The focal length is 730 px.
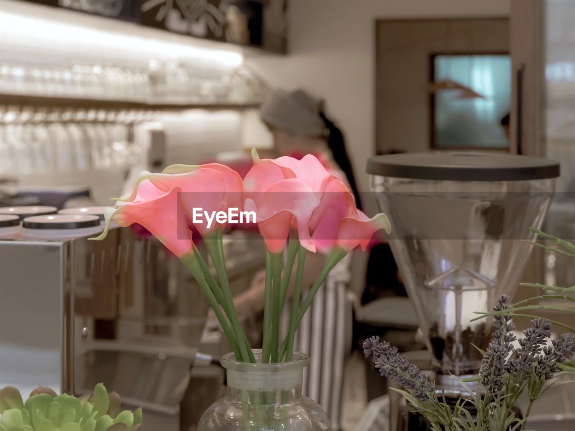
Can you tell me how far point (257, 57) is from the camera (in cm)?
605

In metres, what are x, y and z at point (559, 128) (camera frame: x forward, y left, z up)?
(2.36, -0.87, 0.28)

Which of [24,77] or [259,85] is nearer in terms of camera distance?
[24,77]

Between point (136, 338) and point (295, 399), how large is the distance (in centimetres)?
46

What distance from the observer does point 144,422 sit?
1.02m

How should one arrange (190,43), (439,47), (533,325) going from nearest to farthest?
(533,325), (190,43), (439,47)

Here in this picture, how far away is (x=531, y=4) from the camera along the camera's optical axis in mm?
2201

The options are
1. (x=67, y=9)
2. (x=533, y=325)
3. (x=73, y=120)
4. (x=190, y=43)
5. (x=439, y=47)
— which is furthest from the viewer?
(x=439, y=47)

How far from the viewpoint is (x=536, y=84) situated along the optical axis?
7.28ft

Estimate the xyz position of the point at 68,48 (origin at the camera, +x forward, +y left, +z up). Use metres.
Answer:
(3.62, 1.09, 0.83)

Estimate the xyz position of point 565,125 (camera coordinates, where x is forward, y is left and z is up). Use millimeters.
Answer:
(2357, -887, 289)

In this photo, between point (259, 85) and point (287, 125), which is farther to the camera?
point (259, 85)

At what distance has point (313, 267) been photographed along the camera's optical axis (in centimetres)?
259

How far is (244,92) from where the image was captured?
5429 mm

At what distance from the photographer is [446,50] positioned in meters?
5.73

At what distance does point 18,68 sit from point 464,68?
12.6ft

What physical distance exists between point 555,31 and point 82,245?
1.87 m

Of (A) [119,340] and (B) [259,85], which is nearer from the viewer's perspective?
(A) [119,340]

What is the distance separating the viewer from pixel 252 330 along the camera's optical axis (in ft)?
8.66

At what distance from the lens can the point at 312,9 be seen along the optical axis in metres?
5.91

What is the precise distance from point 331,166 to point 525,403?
1914 mm

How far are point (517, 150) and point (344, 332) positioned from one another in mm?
1027

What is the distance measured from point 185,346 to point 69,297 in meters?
0.35
